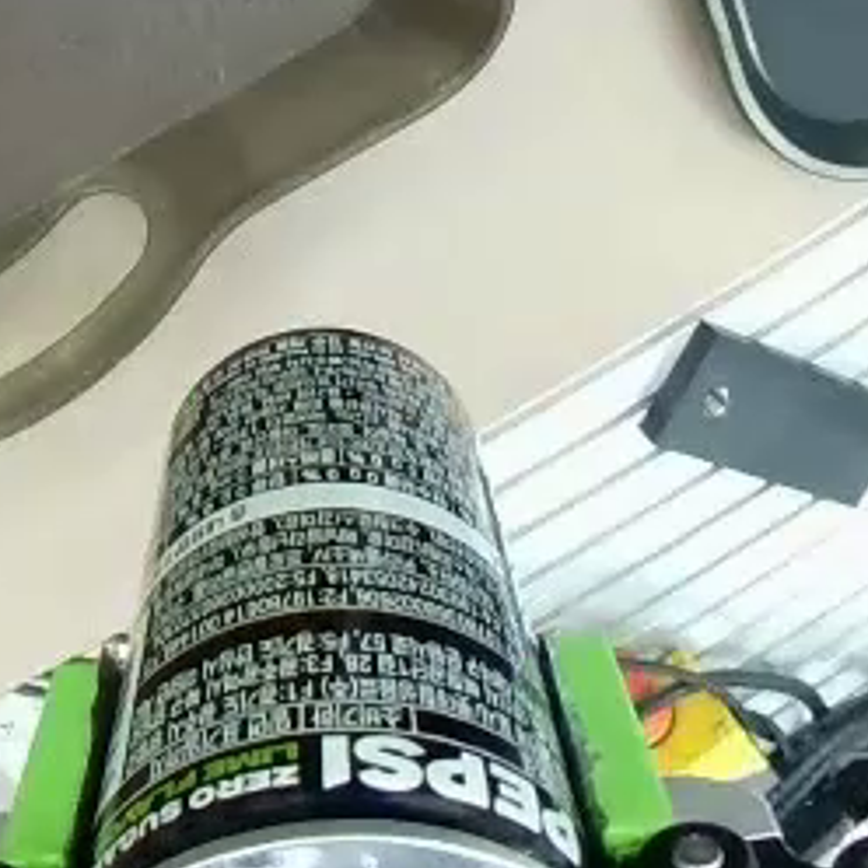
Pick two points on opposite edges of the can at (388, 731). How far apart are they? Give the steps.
Actual size ≈ 4.4 cm
Opposite edges: (113, 731), (558, 731)
Apparent size = 558 - 113 = 445 px
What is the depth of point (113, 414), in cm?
32.9
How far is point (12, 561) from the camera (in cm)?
34.4
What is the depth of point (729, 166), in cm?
34.3
